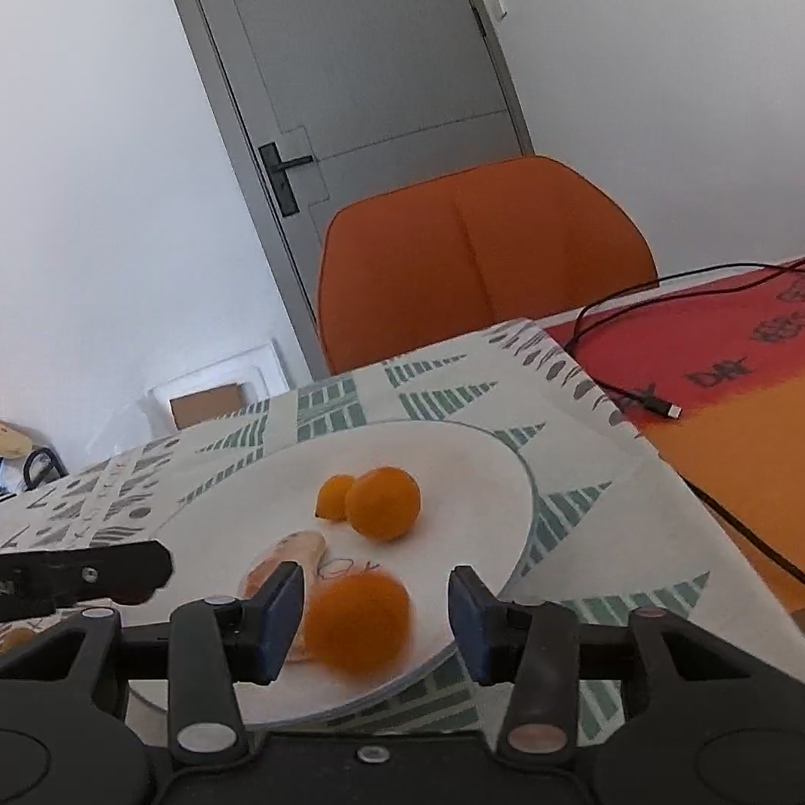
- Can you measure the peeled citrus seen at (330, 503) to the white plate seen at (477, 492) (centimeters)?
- approximately 8.9 centimeters
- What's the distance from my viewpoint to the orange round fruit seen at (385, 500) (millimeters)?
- approximately 269 millimeters
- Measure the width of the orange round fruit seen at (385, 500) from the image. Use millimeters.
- approximately 36 millimeters
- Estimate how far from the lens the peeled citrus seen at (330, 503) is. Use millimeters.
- approximately 309 millimeters
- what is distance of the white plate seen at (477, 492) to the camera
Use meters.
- approximately 0.259 meters
